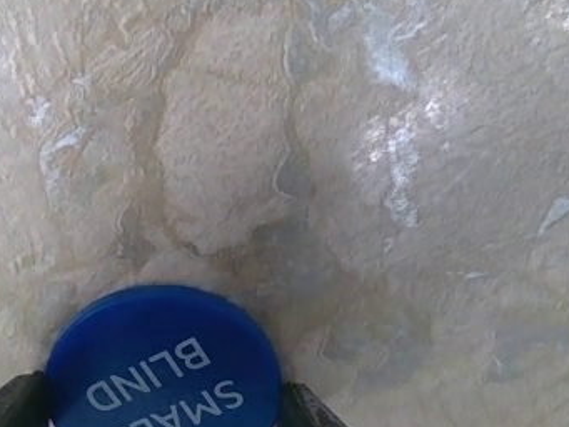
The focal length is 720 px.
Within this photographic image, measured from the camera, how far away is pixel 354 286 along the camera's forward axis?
0.144 m

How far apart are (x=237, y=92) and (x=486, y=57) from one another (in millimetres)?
42

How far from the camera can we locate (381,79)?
0.422 ft

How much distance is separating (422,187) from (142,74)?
0.055m

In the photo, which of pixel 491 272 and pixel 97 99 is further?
pixel 491 272

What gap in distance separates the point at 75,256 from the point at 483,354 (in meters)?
0.085

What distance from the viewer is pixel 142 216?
5.27 inches

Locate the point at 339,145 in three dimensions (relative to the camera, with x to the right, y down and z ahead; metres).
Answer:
(0.009, -0.012, 0.133)

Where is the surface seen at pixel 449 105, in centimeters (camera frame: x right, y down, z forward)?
(2.8, -1.8, 13.2)

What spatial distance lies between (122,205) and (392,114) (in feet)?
0.169

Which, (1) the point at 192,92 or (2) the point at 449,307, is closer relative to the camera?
(1) the point at 192,92

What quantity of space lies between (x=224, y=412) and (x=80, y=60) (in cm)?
7.5

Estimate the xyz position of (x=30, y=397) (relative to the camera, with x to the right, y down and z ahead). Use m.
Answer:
(-0.044, 0.032, 0.118)

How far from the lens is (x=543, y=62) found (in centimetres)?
13.0

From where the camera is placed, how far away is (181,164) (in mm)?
131

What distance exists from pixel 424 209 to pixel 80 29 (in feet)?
0.228

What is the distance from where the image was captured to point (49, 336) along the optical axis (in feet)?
0.465

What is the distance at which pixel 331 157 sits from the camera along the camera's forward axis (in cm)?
13.3

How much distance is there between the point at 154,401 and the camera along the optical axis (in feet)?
0.468

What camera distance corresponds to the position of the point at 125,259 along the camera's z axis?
13.7 cm

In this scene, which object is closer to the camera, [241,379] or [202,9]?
[202,9]
